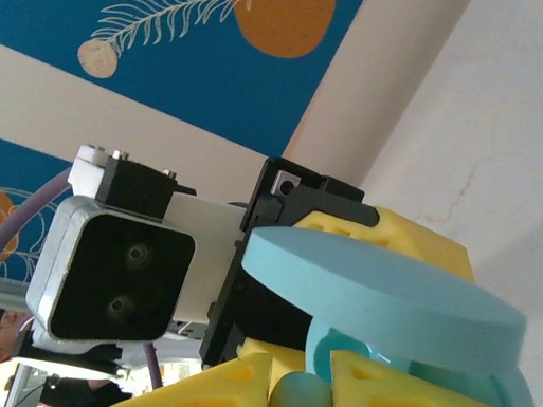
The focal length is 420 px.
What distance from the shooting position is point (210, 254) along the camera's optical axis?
6.57 inches

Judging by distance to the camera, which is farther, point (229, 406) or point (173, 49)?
point (173, 49)

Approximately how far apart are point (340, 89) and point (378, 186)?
0.173m

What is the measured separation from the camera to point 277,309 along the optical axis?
6.13 inches

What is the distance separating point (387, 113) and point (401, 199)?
0.644 ft

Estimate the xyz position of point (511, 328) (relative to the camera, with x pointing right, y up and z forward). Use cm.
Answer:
(3.5, -1.8, 5.8)

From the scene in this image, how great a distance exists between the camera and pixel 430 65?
2.176 ft

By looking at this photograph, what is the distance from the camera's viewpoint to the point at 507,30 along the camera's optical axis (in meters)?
0.529

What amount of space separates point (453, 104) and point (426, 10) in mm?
193

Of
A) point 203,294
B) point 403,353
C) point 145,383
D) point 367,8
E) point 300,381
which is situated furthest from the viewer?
point 145,383

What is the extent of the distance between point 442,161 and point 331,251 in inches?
20.79

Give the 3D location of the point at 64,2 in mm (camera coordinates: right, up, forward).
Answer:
(-263, 255, 550)

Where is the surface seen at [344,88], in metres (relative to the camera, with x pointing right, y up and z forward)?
(0.121, 0.190, 0.686)

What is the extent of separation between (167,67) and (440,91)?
15.73 inches

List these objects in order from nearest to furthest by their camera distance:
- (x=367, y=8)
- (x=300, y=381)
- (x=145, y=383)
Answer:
1. (x=300, y=381)
2. (x=367, y=8)
3. (x=145, y=383)

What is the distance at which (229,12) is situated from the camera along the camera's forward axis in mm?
598

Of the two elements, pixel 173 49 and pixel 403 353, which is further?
pixel 173 49

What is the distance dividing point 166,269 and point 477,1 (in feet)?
2.129

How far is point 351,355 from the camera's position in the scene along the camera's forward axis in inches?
3.28

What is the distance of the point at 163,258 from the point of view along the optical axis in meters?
0.140

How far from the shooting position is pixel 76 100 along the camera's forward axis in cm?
60.4

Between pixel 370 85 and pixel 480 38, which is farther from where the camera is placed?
pixel 370 85

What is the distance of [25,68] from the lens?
22.55 inches
